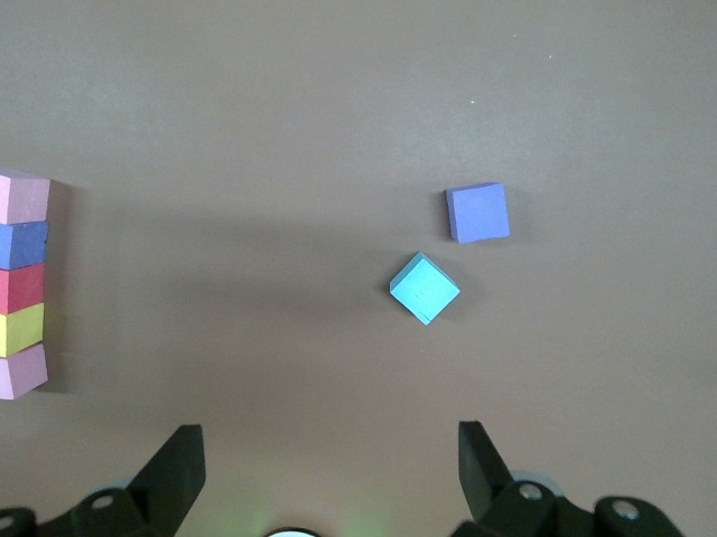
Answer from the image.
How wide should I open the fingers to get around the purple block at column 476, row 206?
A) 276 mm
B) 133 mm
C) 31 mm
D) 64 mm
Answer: D
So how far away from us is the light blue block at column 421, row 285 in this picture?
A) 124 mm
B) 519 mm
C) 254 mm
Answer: B
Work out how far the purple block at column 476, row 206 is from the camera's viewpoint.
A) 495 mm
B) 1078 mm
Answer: A
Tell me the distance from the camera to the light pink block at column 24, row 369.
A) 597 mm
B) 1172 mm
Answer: A
